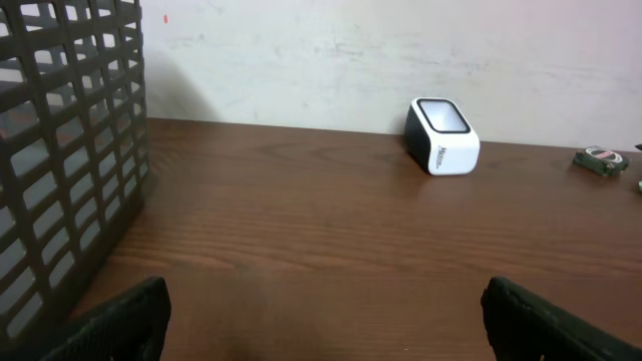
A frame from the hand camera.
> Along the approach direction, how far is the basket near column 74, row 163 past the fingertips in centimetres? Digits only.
15.5
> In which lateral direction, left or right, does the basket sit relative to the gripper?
left
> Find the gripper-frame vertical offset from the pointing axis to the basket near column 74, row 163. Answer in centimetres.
down by 2.4
